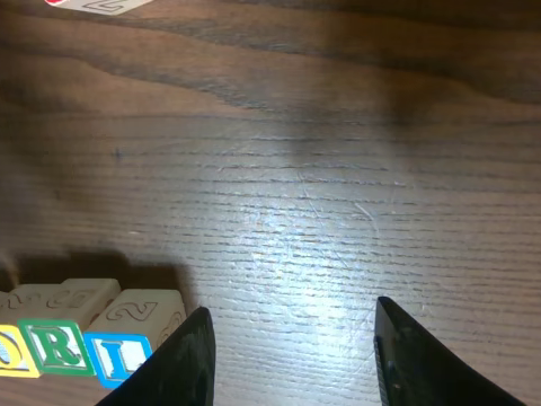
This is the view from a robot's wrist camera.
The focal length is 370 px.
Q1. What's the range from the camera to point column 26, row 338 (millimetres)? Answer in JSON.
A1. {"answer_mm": 159}

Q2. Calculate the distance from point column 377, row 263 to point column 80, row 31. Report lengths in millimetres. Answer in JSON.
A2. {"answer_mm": 142}

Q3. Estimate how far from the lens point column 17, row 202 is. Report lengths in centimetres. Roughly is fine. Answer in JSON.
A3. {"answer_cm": 17}

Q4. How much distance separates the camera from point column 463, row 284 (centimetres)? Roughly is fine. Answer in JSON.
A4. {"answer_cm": 14}

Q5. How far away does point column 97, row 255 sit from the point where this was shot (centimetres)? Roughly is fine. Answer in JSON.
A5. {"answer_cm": 17}

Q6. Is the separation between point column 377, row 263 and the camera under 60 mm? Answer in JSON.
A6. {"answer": false}

